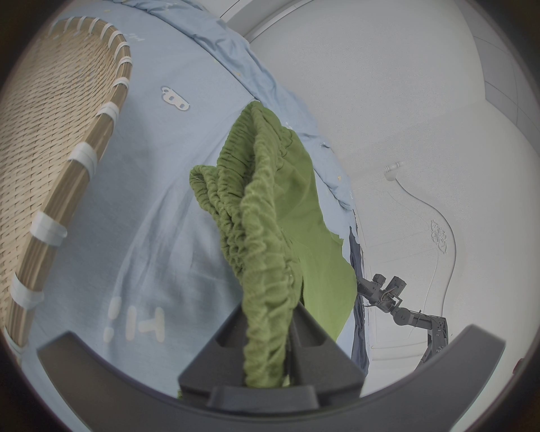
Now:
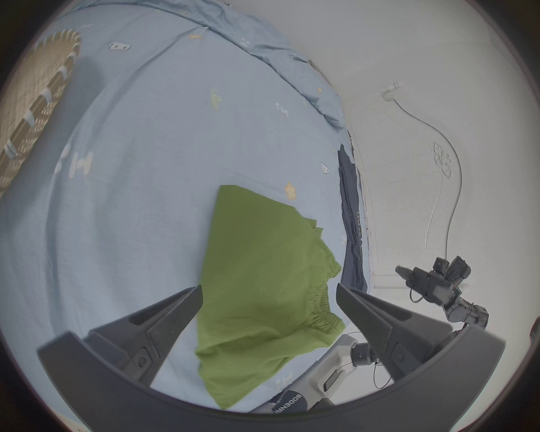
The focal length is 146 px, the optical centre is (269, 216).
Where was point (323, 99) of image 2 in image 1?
[340, 187]
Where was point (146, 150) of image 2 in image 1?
[225, 298]
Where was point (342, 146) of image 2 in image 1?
[350, 229]
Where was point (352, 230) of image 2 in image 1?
[359, 313]
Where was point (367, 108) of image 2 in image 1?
[370, 187]
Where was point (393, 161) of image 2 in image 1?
[393, 240]
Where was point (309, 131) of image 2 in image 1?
[332, 225]
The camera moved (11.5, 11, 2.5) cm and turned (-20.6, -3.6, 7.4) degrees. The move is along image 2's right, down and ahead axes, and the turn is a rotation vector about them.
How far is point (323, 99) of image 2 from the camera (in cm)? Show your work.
Same point in image 1: (340, 187)
Lens distortion: too large to triangulate
Depth by eye ≈ 52.8 cm
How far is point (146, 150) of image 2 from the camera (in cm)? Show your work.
Same point in image 1: (225, 298)
Lens distortion: too large to triangulate
Depth by eye ≈ 12.7 cm
